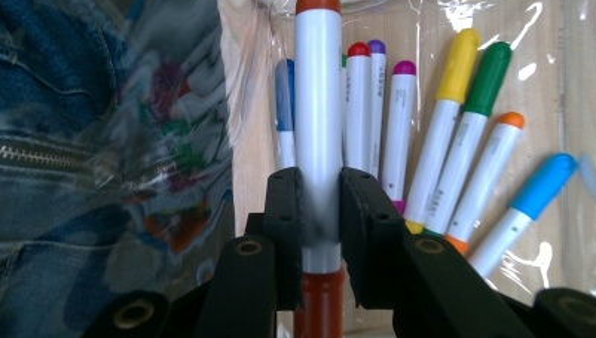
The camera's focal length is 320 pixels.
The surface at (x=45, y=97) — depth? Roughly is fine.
I'd estimate 18cm.

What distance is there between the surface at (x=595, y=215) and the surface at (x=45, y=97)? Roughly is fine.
Looks like 36cm.

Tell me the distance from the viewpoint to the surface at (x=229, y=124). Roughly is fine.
Somewhere near 23cm.

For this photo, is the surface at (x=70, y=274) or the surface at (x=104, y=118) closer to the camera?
The surface at (x=70, y=274) is nearer the lens.

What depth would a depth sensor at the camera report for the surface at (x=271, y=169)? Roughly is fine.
Estimated at 23cm.

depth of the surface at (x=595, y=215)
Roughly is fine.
Looks like 22cm.

